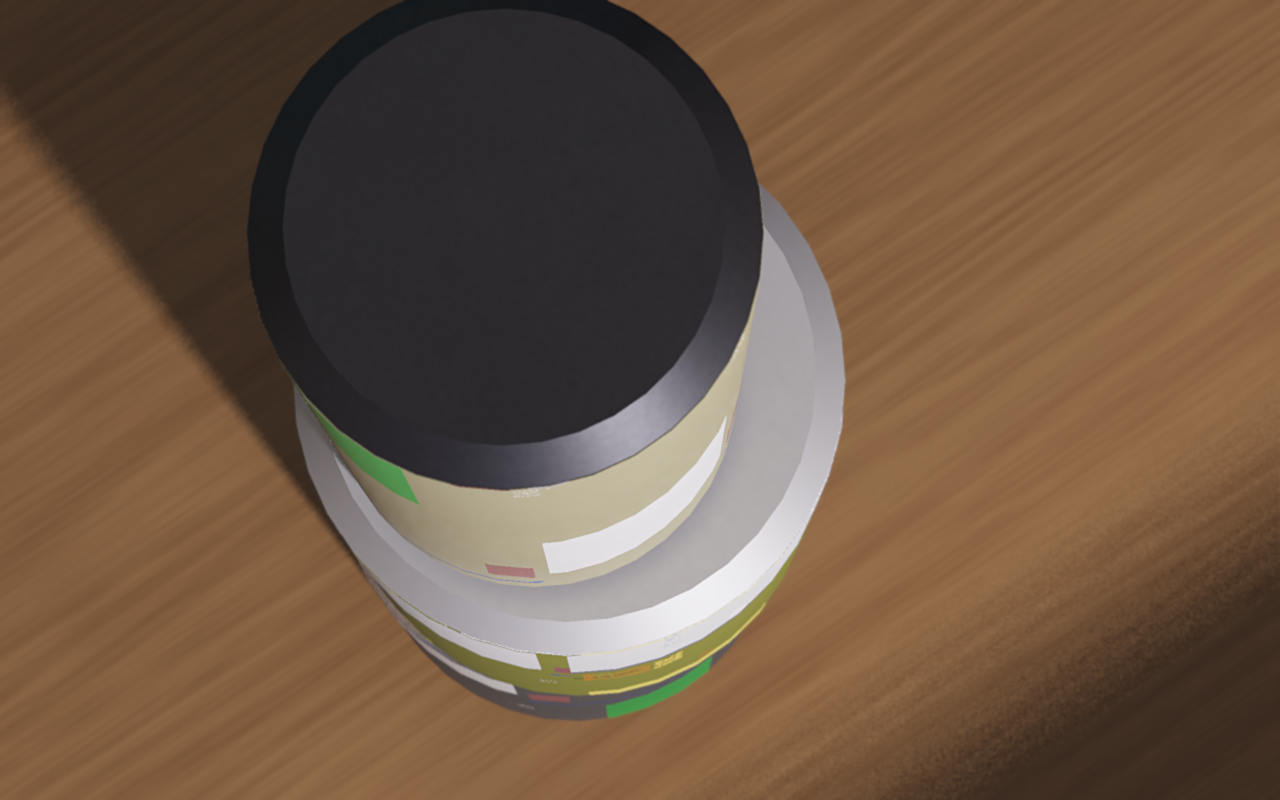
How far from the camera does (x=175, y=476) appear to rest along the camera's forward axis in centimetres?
78.3

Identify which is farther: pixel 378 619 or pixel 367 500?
pixel 378 619

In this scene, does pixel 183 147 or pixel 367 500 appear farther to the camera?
pixel 183 147

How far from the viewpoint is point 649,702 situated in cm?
75.7

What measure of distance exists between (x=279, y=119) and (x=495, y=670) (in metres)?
0.210

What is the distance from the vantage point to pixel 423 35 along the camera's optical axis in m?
0.432

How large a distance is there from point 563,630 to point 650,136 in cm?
14.2

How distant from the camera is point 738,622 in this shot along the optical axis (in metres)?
0.630

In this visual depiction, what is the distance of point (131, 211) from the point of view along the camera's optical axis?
31.06 inches

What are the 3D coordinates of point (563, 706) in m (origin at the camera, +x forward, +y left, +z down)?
(0.723, 0.013, 0.052)

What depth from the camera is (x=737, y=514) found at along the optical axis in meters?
0.561

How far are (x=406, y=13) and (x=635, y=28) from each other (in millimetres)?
24

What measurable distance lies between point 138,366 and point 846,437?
132 mm

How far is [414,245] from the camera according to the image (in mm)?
430

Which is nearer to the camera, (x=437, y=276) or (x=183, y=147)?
(x=437, y=276)

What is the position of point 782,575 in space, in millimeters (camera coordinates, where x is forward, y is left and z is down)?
(646, -22, 27)

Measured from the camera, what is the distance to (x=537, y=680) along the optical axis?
0.631 metres
